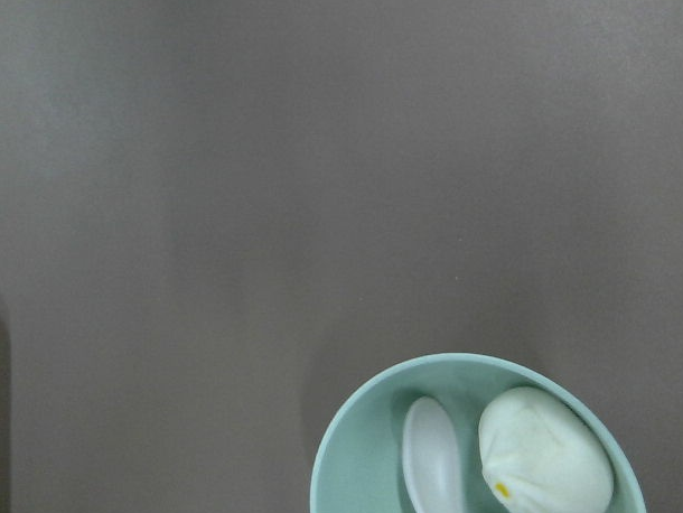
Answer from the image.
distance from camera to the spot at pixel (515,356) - 26.4 centimeters
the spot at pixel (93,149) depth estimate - 35.9 centimeters
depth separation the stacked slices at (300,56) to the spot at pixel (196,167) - Not in this picture
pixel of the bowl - (352,442)
